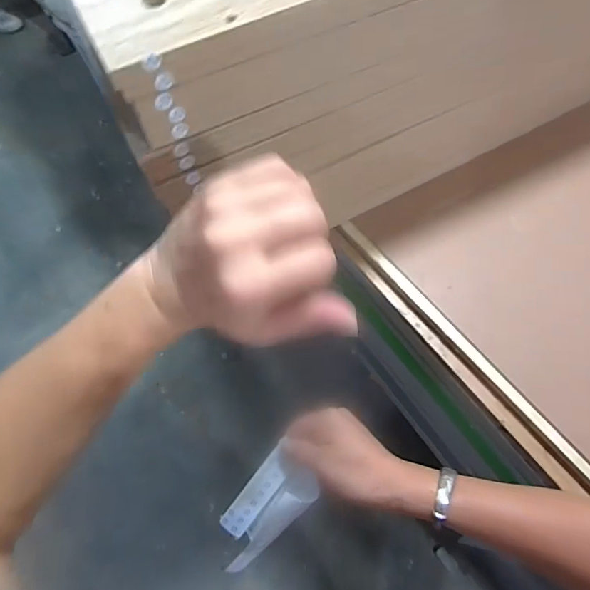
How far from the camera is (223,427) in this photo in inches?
50.96

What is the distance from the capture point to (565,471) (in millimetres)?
384

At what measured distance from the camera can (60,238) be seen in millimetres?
1636

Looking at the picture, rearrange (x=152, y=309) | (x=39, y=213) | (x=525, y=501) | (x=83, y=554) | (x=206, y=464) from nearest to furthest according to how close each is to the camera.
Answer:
1. (x=152, y=309)
2. (x=525, y=501)
3. (x=83, y=554)
4. (x=206, y=464)
5. (x=39, y=213)

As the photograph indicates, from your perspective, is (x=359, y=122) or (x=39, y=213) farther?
(x=39, y=213)

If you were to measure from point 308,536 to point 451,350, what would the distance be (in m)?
0.931

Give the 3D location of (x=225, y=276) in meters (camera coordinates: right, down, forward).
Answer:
(-0.033, -0.009, 0.219)

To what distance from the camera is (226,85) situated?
29.3cm

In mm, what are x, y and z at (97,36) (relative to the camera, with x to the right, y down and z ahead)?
(-109, -142, 252)

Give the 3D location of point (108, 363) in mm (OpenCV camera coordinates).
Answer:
(-110, 40, 270)

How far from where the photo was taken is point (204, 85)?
0.283 m

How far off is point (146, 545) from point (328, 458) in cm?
94.7

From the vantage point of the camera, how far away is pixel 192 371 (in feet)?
4.453

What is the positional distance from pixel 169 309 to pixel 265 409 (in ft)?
3.599

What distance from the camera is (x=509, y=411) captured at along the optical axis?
40.7 cm

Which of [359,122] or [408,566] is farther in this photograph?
[408,566]

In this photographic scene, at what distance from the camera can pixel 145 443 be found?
123.5 centimetres

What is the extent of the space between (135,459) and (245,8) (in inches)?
46.69

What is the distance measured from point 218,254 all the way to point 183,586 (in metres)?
1.141

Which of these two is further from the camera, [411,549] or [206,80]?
[411,549]

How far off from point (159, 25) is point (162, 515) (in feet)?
3.845

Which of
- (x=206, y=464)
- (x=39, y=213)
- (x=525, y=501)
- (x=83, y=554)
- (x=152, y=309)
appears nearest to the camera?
(x=152, y=309)

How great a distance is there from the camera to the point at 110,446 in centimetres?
120.0
